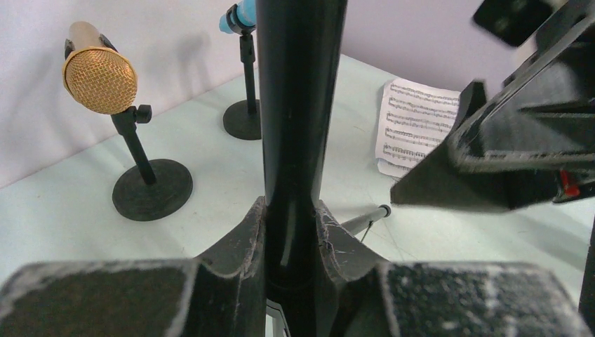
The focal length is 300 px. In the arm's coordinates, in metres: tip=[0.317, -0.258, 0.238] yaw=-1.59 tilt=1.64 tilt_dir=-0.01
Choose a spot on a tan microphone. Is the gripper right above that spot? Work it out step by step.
Tan microphone: pixel (97, 70)
Going straight down, the gripper lands: below the picture
Gap right in the picture ≈ -0.142 m
Gap up in the picture ≈ 0.109 m
Picture right, in the arm's axes = (cos(yaw), sin(yaw)) = (cos(-1.59), sin(-1.59)) = (-0.019, -1.000)
Picture up, in the arm's axes = (-sin(yaw), cos(yaw)) = (1.000, -0.019)
Move = gap right · picture right + gap up · picture up = -0.142 · (-0.019, -1.000) + 0.109 · (1.000, -0.019) = (0.112, 0.140) m
Goal = tip + move = (0.317, -0.258) + (0.112, 0.140) = (0.429, -0.118) m
Distance to move = √(0.112² + 0.140²) = 0.179 m
Lined up (within 0.02 m)? 0.179 ≥ 0.02, so no
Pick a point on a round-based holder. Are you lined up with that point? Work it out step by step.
Round-based holder: pixel (145, 203)
Going straight down, the gripper lands: below the picture
Gap right in the picture ≈ -0.204 m
Gap up in the picture ≈ 0.168 m
Picture right, in the arm's axes = (cos(yaw), sin(yaw)) = (cos(-1.59), sin(-1.59)) = (-0.019, -1.000)
Picture up, in the arm's axes = (-sin(yaw), cos(yaw)) = (1.000, -0.019)
Move = gap right · picture right + gap up · picture up = -0.204 · (-0.019, -1.000) + 0.168 · (1.000, -0.019) = (0.172, 0.201) m
Goal = tip + move = (0.317, -0.258) + (0.172, 0.201) = (0.489, -0.057) m
Distance to move = √(0.172² + 0.201²) = 0.265 m
Lined up (within 0.02 m)? 0.265 ≥ 0.02, so no
